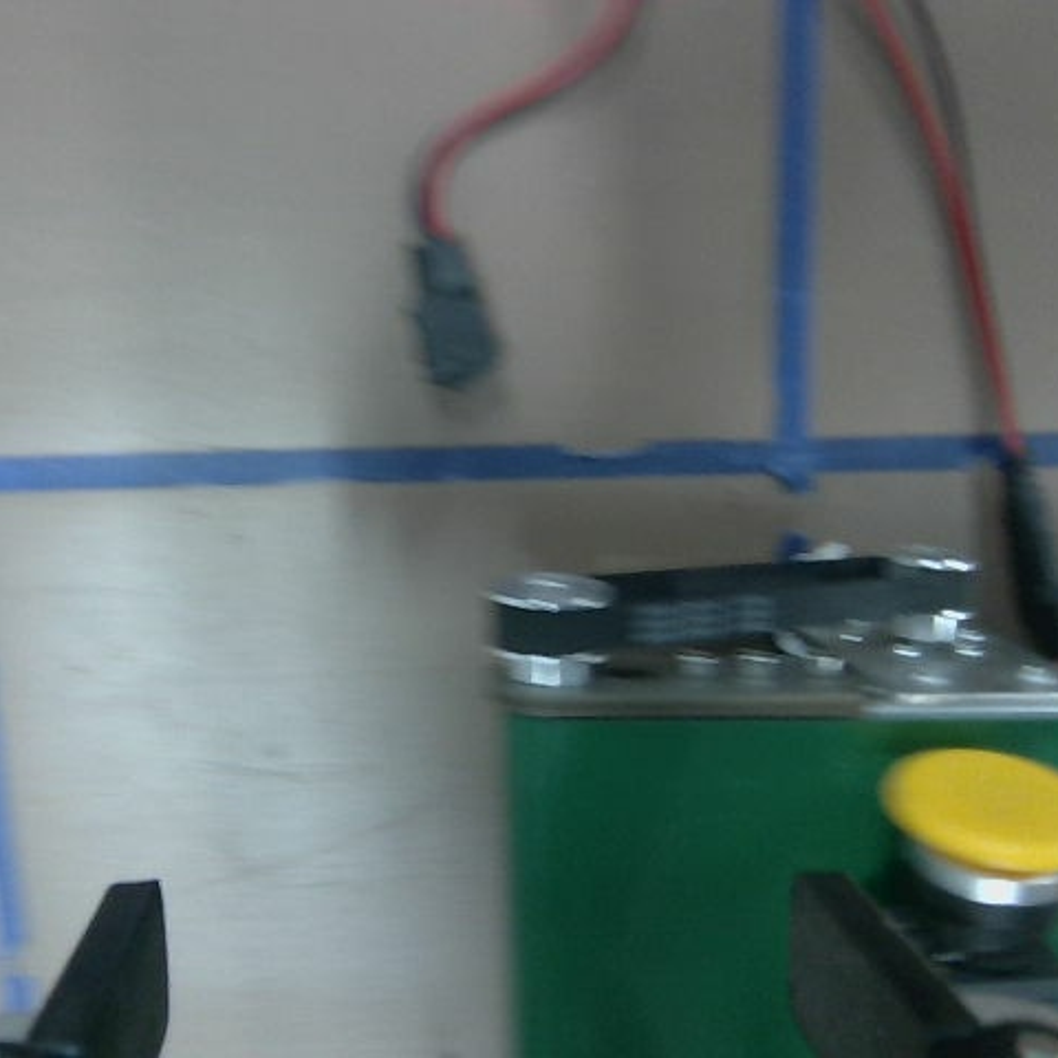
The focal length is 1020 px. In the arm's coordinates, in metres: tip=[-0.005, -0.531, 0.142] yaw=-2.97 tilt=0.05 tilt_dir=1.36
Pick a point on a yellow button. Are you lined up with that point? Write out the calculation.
Yellow button: pixel (997, 814)
Going straight down, the gripper lands at: (443, 642)
Offset right in the picture ≈ 0.118 m
Offset up in the picture ≈ -0.017 m
Picture right, in the arm's axes = (cos(yaw), sin(yaw)) = (cos(-2.97), sin(-2.97)) = (-0.985, -0.171)
Picture up, in the arm's axes = (-sin(yaw), cos(yaw)) = (0.171, -0.985)
Move = offset right × picture right + offset up × picture up = 0.118 × (-0.985, -0.171) + (-0.017) × (0.171, -0.985) = (-0.119, -0.003) m
Target = tip + move = (-0.005, -0.531) + (-0.119, -0.003) = (-0.124, -0.534) m
Length of the move = √((-0.119)² + (-0.003)²) = 0.119 m
Lined up (within 0.02 m)? 0.119 ≥ 0.02, so no
